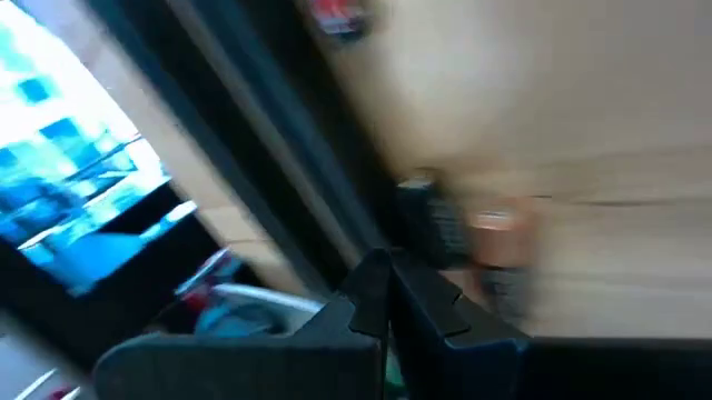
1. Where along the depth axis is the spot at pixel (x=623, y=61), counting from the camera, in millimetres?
The spot at pixel (x=623, y=61) sits about 68 millimetres away.
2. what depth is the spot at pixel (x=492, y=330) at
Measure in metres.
I'd say 0.060 metres.
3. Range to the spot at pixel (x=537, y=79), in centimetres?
Close to 7.9 centimetres.
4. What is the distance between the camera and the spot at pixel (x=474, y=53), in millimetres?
83 millimetres from the camera.
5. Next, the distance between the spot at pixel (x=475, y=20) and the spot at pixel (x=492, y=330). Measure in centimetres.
About 6.4 centimetres, straight-line.
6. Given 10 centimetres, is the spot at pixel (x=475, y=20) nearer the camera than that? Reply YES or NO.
YES
